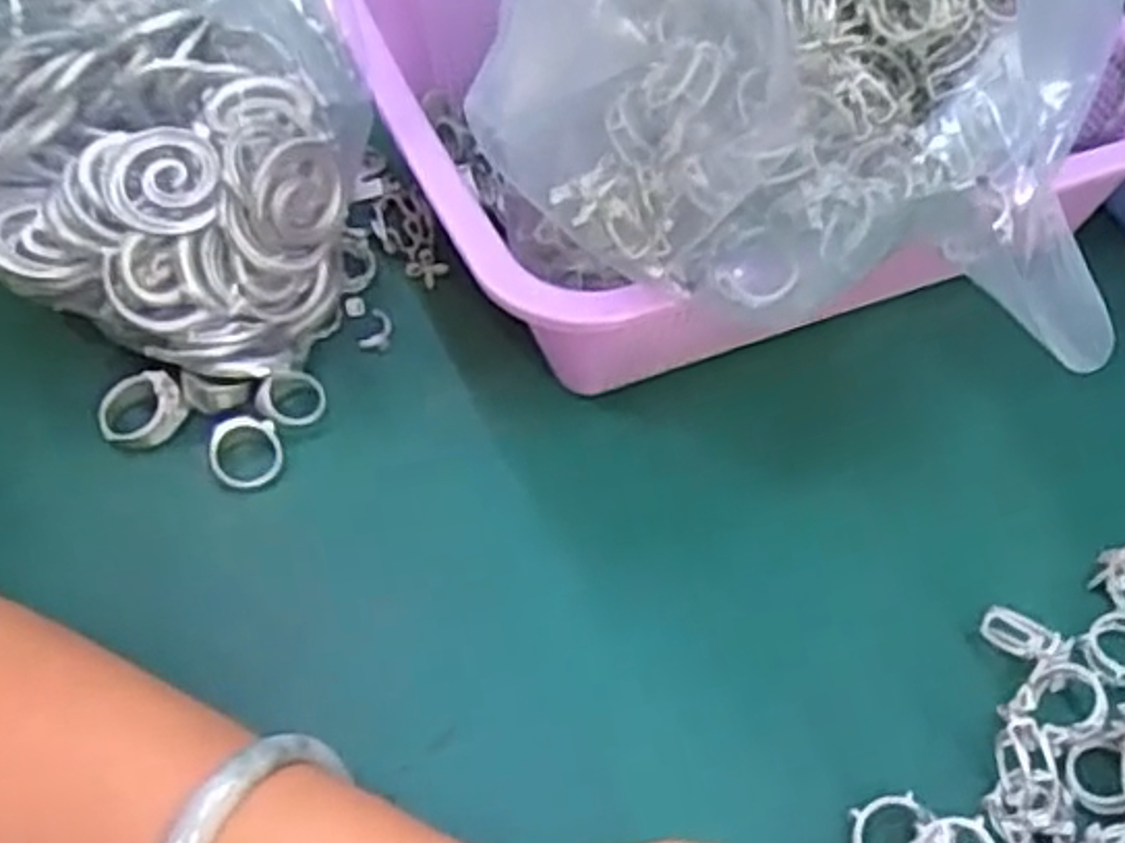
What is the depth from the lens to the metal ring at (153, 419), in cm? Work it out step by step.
Edges: (96, 410), (190, 410)
Real span across the view ~ 3.3 cm
Span in pixels = 190 - 96 = 94 px
Focal length ~ 1160 px
Distance from the camera = focal length * real span / span in pixels = 1160 * 3.3 / 94 = 40.7 cm
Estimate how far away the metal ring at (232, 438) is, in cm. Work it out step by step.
Edges: (207, 453), (285, 453)
Real span across the view ~ 2.7 cm
Span in pixels = 285 - 207 = 78 px
Distance from the camera = focal length * real span / span in pixels = 1160 * 2.7 / 78 = 40.2 cm
